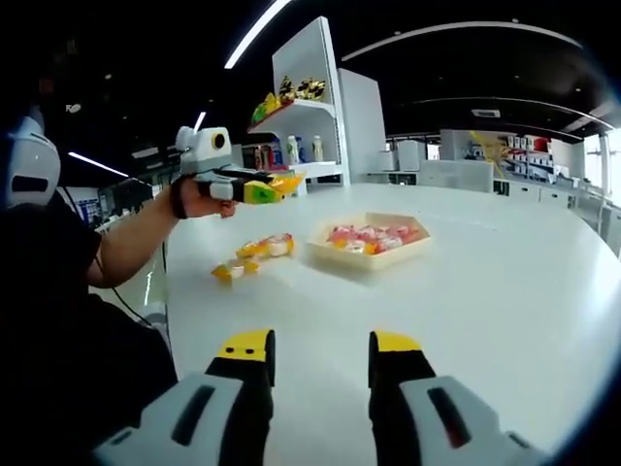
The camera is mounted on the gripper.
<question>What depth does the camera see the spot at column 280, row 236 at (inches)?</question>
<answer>roughly 15.7 in</answer>
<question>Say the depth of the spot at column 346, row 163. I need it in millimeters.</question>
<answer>roughly 1227 mm</answer>
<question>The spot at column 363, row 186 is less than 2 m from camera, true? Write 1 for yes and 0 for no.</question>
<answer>1</answer>
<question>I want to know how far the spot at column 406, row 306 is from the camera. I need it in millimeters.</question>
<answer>roughly 195 mm</answer>
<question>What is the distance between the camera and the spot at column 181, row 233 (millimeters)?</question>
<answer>roughly 642 mm</answer>
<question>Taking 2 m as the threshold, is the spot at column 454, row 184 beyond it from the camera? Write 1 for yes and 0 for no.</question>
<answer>0</answer>
